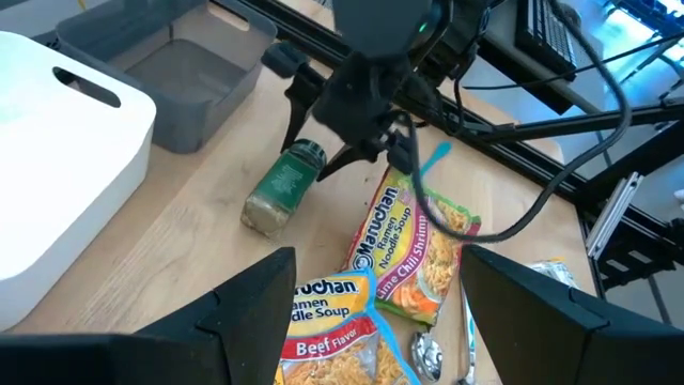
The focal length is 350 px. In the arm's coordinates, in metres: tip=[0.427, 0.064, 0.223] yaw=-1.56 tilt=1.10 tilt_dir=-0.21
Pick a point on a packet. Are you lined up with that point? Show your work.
Packet: at (409, 252)
Where the gripper would land if it went straight down: below the image
Gap right in the image ≈ 0.131 m
Gap up in the image ≈ 0.125 m
Image right, in the arm's axes = (cos(yaw), sin(yaw)) = (cos(-1.56), sin(-1.56)) = (0.011, -1.000)
Image up, in the arm's axes = (-sin(yaw), cos(yaw)) = (1.000, 0.011)
Move = gap right · image right + gap up · image up = 0.131 · (0.011, -1.000) + 0.125 · (1.000, 0.011) = (0.126, -0.130) m
Goal = tip + move = (0.427, 0.064) + (0.126, -0.130) = (0.553, -0.066) m
Length of the move = √(0.126² + (-0.130)²) = 0.181 m
Lined up (within 0.02 m)? 0.181 ≥ 0.02, so no
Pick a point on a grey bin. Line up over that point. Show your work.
Grey bin: at (157, 43)
Where the gripper would land if it went straight down: below the image
Gap right in the image ≈ -0.180 m
Gap up in the image ≈ 0.361 m
Image right, in the arm's axes = (cos(yaw), sin(yaw)) = (cos(-1.56), sin(-1.56)) = (0.011, -1.000)
Image up, in the arm's axes = (-sin(yaw), cos(yaw)) = (1.000, 0.011)
Move = gap right · image right + gap up · image up = -0.180 · (0.011, -1.000) + 0.361 · (1.000, 0.011) = (0.359, 0.184) m
Goal = tip + move = (0.427, 0.064) + (0.359, 0.184) = (0.786, 0.248) m
Length of the move = √(0.359² + 0.184²) = 0.403 m
Lined up to begin with (within 0.02 m)? 0.403 ≥ 0.02, so no
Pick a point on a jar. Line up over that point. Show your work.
Jar: at (274, 199)
Where the gripper would land if it went straight down: below the image
Gap right in the image ≈ -0.009 m
Gap up in the image ≈ 0.151 m
Image right, in the arm's axes = (cos(yaw), sin(yaw)) = (cos(-1.56), sin(-1.56)) = (0.011, -1.000)
Image up, in the arm's axes = (-sin(yaw), cos(yaw)) = (1.000, 0.011)
Move = gap right · image right + gap up · image up = -0.009 · (0.011, -1.000) + 0.151 · (1.000, 0.011) = (0.151, 0.011) m
Goal = tip + move = (0.427, 0.064) + (0.151, 0.011) = (0.578, 0.075) m
Length of the move = √(0.151² + 0.011²) = 0.151 m
Lined up to begin with (within 0.02 m)? 0.151 ≥ 0.02, so no
